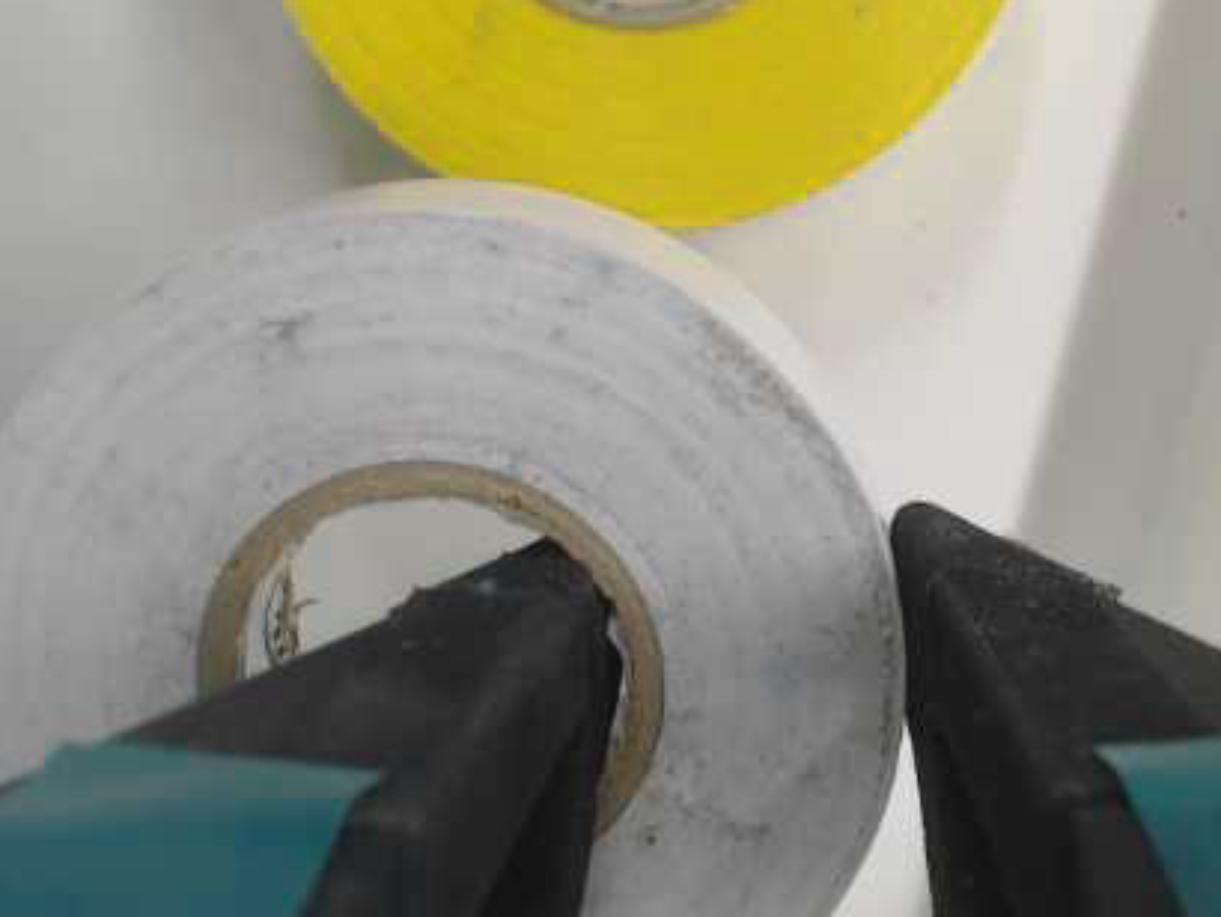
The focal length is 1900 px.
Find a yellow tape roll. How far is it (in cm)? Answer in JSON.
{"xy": [710, 111], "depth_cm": 18.0}
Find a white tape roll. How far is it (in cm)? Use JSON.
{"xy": [531, 340], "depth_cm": 12.6}
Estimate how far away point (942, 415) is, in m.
0.20
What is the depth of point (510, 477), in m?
0.13
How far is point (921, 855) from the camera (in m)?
0.21
